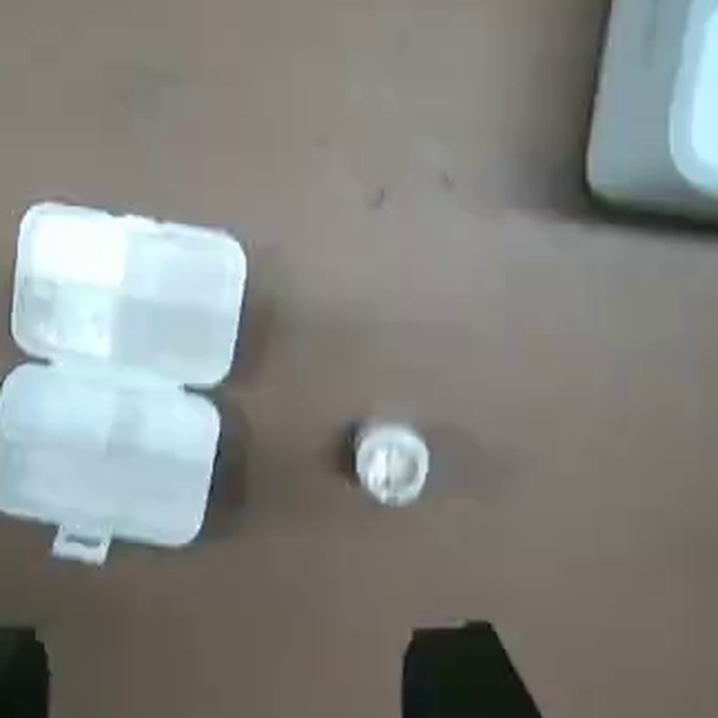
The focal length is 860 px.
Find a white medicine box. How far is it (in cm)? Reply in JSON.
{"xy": [125, 298], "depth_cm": 41.3}
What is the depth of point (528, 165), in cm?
41.3
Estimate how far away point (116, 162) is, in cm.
42.1
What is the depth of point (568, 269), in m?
0.419
